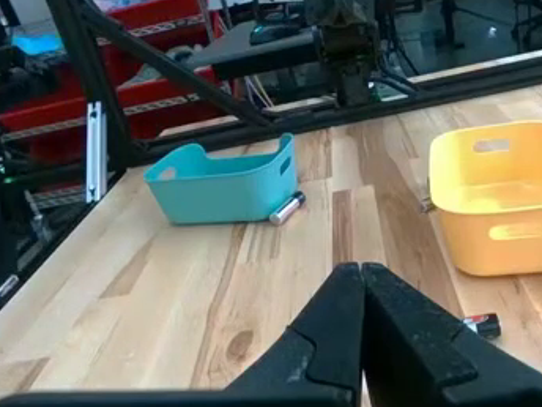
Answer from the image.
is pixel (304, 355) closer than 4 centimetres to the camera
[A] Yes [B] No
[B]
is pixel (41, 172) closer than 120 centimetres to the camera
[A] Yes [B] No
[A]
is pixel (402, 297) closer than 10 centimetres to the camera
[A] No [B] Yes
[B]
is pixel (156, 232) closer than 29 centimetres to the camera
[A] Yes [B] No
[B]
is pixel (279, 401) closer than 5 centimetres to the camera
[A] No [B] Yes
[B]
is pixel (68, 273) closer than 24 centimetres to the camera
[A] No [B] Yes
[A]
